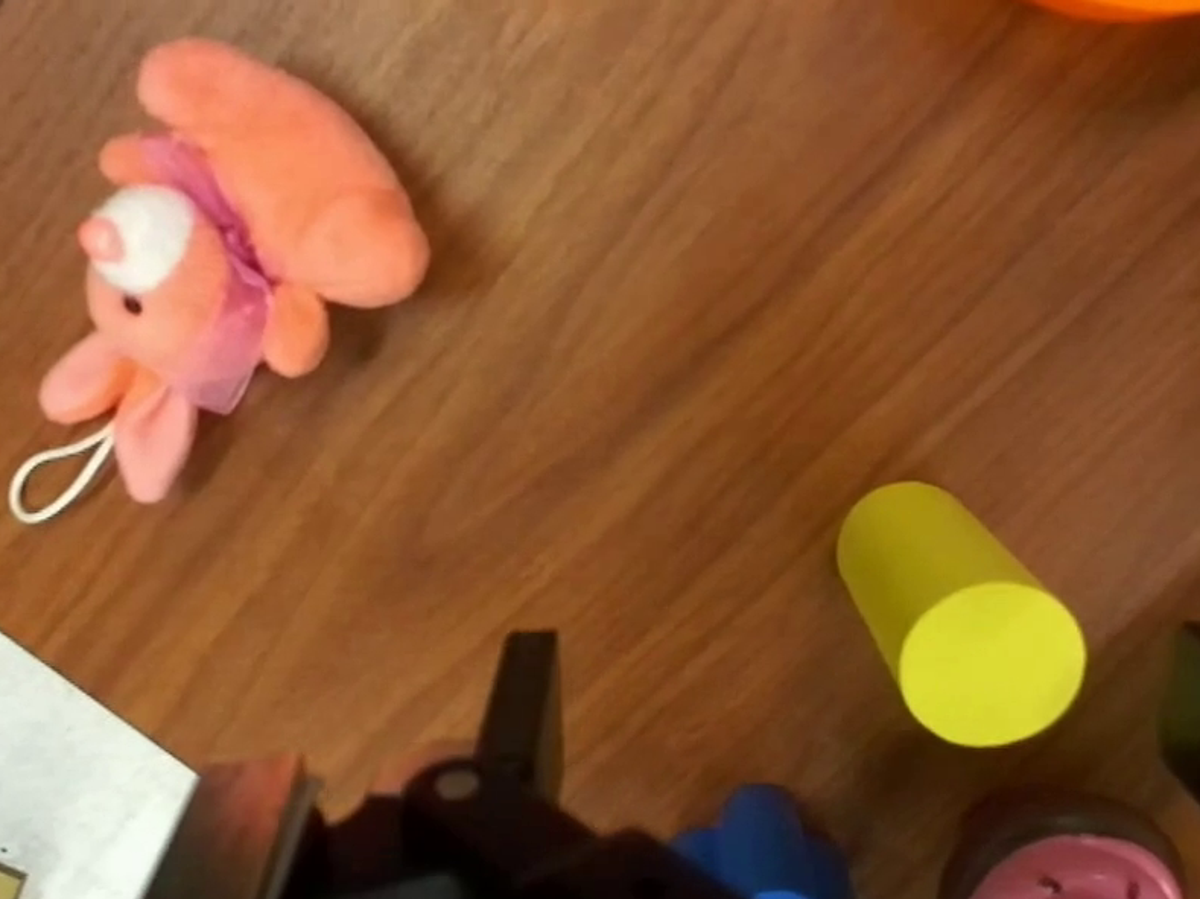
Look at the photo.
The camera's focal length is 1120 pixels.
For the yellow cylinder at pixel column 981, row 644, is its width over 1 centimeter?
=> Yes
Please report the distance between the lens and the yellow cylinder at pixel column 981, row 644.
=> 17.7 centimeters
